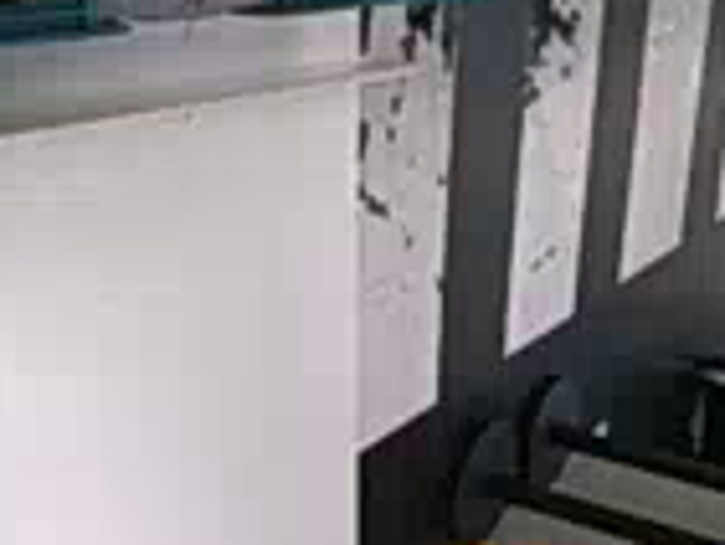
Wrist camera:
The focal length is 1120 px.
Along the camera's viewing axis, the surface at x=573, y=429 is 301cm out.
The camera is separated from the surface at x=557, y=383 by 303cm.
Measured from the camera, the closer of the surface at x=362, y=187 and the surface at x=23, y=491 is the surface at x=23, y=491.
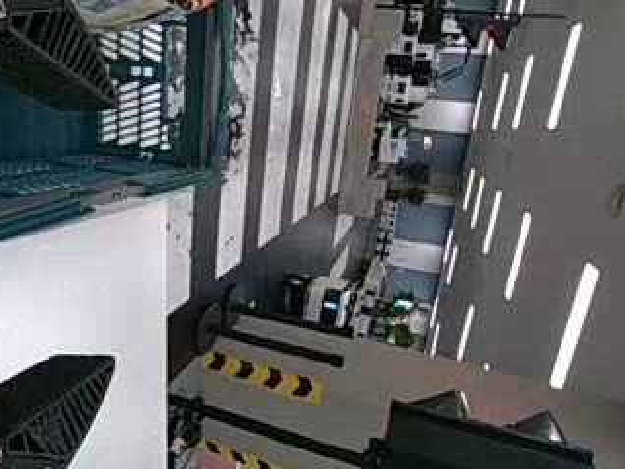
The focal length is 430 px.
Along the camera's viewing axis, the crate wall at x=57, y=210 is 24cm out.
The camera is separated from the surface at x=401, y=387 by 269cm.
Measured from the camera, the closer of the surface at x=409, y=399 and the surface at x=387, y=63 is the surface at x=409, y=399.
